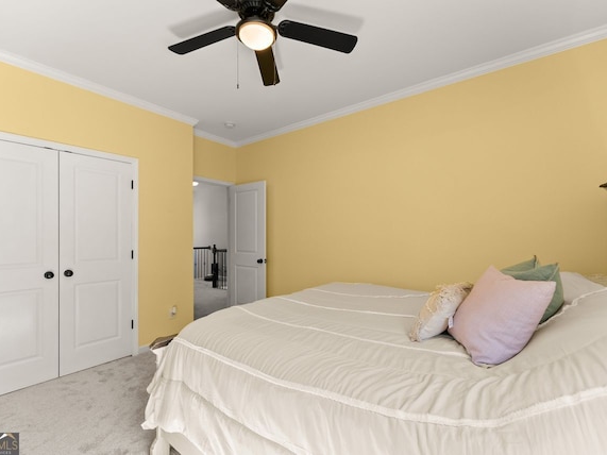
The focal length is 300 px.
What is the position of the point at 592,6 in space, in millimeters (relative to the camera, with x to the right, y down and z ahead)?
(1901, -1456, 2052)

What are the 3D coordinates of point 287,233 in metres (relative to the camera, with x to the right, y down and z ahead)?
(-0.23, 0.08, 4.14)

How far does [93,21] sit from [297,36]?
1.47 meters

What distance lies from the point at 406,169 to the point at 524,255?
50.6 inches

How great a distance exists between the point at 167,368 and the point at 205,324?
0.31m

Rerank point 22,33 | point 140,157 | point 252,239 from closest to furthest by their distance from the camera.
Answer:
point 22,33
point 140,157
point 252,239

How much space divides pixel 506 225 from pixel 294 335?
2.19 metres

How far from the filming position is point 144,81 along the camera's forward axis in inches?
111

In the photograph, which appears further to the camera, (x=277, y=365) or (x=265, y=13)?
(x=265, y=13)

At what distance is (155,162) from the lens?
3.40 m

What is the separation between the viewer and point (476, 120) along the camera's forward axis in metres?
2.79

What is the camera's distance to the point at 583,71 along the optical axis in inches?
93.2

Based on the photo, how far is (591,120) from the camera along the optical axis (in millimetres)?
2343

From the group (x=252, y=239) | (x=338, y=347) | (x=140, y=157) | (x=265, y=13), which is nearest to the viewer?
(x=338, y=347)

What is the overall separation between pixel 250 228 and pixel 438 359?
348 cm

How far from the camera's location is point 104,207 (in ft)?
9.75

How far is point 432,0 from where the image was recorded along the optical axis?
1.94 metres

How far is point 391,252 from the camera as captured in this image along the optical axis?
326cm

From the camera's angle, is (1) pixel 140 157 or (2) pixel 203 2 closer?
(2) pixel 203 2

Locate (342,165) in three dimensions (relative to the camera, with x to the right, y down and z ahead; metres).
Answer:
(0.47, -0.75, 3.63)

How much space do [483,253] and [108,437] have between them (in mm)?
3166

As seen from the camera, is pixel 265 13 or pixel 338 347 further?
pixel 265 13

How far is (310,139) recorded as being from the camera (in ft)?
12.8
